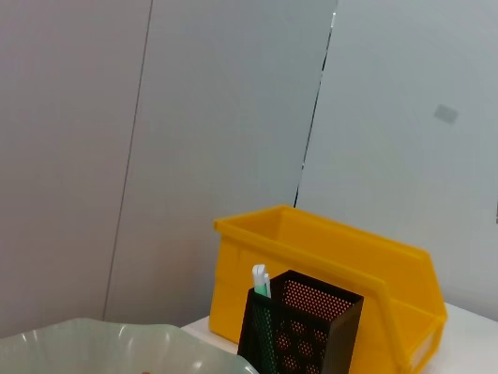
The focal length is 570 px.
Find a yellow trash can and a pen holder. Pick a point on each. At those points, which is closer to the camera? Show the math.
Yellow trash can: at (399, 274), depth ≈ 60.7 cm
Pen holder: at (298, 333), depth ≈ 41.5 cm
Compare the depths: 41.5 < 60.7
Closer to the camera: pen holder
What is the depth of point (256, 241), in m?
0.534
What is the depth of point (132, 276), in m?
0.588
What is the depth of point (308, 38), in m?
0.810
